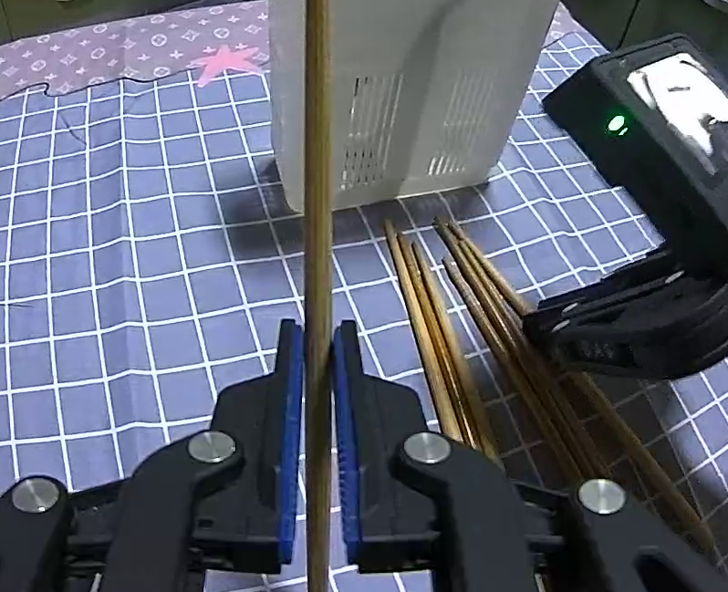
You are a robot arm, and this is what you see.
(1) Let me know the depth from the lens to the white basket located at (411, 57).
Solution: Close to 24.1 centimetres.
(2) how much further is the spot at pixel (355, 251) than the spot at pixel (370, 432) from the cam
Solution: Just about 22.0 centimetres.
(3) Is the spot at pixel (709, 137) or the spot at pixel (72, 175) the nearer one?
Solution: The spot at pixel (709, 137), by the look of it.
